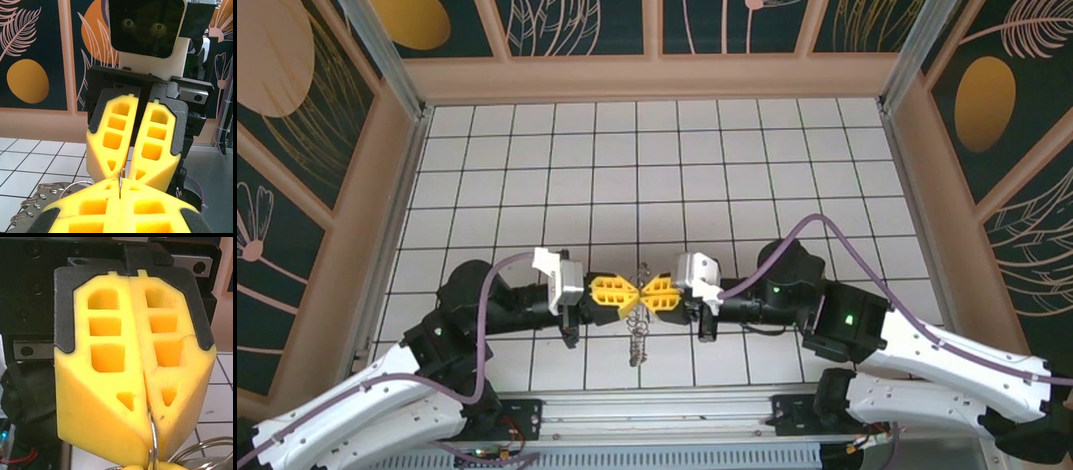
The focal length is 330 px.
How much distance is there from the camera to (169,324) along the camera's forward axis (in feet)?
0.363

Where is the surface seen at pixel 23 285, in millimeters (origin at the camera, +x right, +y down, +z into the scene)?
(-37, -27, 136)

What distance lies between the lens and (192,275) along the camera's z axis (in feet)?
0.403

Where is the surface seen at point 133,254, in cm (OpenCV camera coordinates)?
(0.7, -3.7, 12.6)

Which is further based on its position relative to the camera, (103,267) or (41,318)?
(41,318)

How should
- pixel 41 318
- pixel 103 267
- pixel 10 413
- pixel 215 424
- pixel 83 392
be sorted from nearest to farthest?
pixel 83 392 → pixel 103 267 → pixel 41 318 → pixel 10 413 → pixel 215 424

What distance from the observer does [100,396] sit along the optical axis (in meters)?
0.089

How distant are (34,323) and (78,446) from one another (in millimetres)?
66

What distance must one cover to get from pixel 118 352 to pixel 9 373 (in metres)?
0.326

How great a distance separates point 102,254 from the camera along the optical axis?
0.134 meters

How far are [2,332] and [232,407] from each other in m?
0.517

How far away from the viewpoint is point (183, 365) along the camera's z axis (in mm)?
102

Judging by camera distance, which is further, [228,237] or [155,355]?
[228,237]

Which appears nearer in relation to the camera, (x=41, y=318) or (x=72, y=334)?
(x=72, y=334)

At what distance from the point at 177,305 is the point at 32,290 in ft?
0.201

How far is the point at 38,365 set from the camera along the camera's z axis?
412 millimetres

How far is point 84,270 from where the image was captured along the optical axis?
117 mm

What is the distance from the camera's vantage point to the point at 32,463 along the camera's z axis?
1.508ft

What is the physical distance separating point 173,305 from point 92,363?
3.6 cm

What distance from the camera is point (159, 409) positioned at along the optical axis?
0.290 ft

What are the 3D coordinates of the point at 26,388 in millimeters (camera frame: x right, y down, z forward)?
(-106, 42, 397)

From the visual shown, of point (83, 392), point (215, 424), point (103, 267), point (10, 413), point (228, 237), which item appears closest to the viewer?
point (83, 392)

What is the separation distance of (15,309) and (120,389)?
0.239 feet
